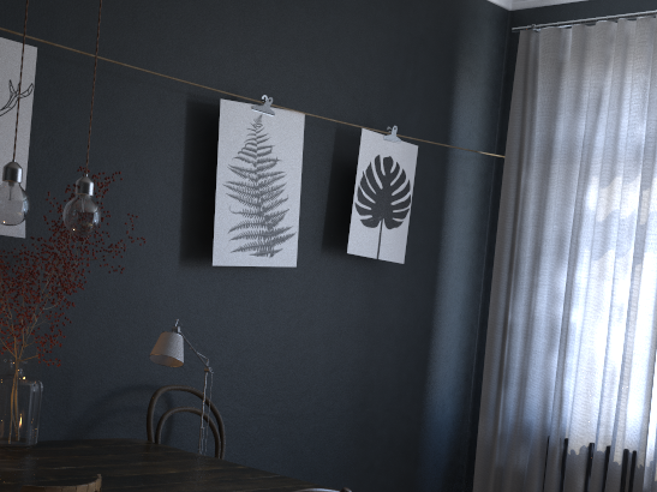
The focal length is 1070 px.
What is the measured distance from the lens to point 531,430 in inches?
207

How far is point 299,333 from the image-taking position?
4.76 metres

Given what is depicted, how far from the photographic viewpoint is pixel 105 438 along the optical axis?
12.7 feet

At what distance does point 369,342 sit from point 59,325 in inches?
66.6

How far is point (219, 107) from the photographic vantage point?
14.4 feet

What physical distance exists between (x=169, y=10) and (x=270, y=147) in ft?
2.20

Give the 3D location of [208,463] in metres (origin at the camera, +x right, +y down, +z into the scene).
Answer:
(-0.40, 0.73, 3.52)

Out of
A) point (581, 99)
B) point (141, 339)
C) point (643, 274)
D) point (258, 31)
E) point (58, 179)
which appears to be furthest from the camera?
point (581, 99)

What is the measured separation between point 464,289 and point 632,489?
138 centimetres

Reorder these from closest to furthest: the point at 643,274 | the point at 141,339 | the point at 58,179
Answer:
the point at 58,179, the point at 141,339, the point at 643,274

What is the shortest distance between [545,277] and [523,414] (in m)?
0.70

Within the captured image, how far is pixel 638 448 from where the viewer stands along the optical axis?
4830mm

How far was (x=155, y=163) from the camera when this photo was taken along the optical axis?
13.7ft

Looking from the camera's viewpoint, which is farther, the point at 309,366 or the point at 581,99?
the point at 581,99

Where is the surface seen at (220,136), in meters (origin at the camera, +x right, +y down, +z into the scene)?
(-0.43, -0.43, 4.29)

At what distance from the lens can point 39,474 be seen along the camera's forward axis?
121 inches

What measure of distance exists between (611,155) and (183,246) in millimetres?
2130

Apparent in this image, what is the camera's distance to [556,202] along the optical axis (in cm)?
526

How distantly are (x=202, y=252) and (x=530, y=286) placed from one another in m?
1.80

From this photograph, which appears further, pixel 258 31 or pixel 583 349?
pixel 583 349

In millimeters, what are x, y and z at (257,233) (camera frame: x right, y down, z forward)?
(-292, -50, 4439)

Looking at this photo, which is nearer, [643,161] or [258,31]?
[258,31]

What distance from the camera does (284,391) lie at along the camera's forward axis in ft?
15.4
